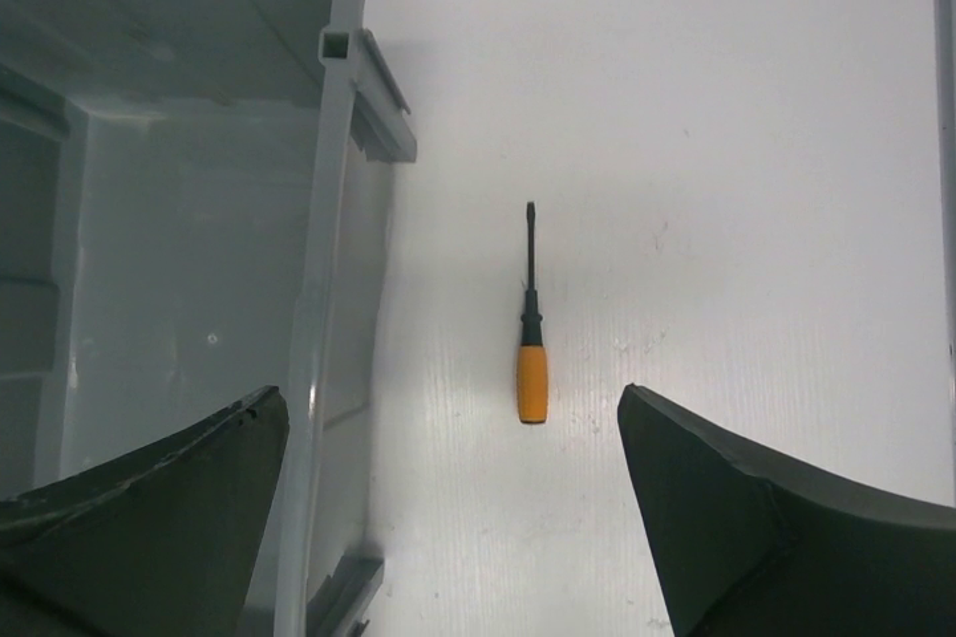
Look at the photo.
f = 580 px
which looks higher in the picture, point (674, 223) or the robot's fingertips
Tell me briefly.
In the picture, point (674, 223) appears higher than the robot's fingertips.
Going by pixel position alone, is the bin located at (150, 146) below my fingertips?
No.
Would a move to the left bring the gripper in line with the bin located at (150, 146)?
Yes.
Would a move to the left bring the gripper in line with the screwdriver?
No.
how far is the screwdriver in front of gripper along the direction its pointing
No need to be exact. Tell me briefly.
Close to 16 cm.
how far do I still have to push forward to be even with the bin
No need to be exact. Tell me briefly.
Around 32 cm forward.
